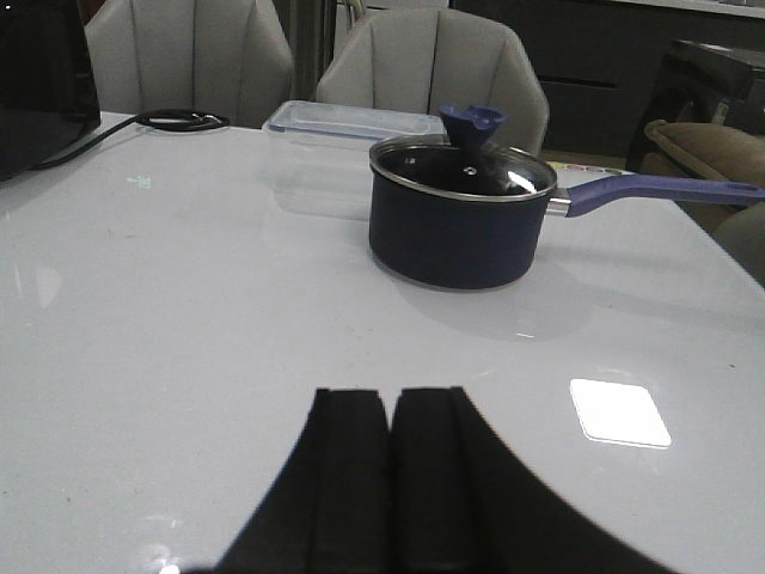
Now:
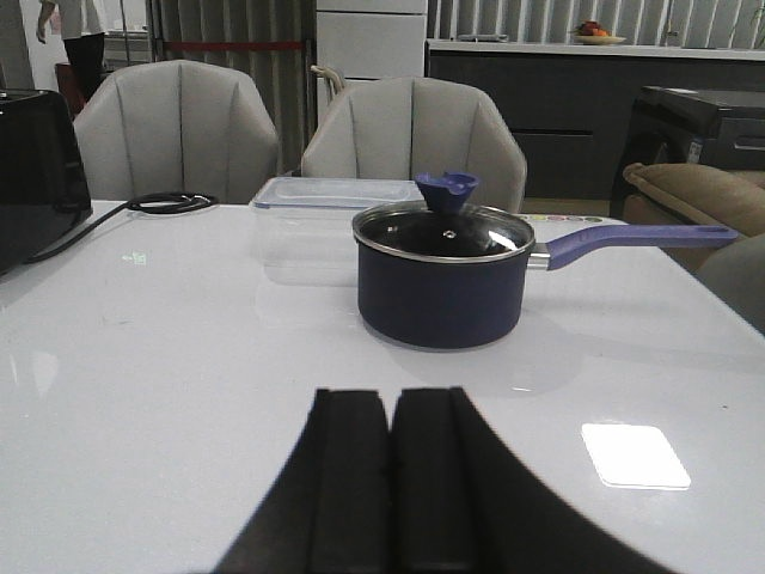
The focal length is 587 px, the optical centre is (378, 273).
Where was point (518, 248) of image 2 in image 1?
[538, 191]
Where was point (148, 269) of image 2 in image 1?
[156, 186]
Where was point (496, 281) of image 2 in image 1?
[513, 223]
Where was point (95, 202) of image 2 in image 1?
[104, 114]
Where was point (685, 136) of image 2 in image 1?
[713, 96]
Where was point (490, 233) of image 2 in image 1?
[511, 174]
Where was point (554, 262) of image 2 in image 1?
[574, 209]
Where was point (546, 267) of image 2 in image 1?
[565, 213]
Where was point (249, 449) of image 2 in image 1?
[252, 369]
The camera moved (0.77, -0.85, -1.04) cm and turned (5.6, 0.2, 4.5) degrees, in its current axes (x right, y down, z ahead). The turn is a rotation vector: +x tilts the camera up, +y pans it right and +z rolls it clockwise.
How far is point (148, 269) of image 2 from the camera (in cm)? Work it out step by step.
Same point in image 1: (156, 186)
Lens distortion: small
With the camera's turn undone = (156, 186) rotated by (-5.6, -0.2, -4.5) degrees = (152, 261)
Shift in y = 261 − 269 = -8 px, too small to triangulate
Estimated depth ≈ 68.5 cm
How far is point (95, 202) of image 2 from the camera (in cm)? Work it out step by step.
Same point in image 1: (104, 114)
Lens distortion: small
With the camera's turn undone = (104, 114) rotated by (-5.6, -0.2, -4.5) degrees = (98, 195)
Shift in y = 195 − 202 = -7 px, too small to triangulate
Estimated depth ≈ 92.5 cm
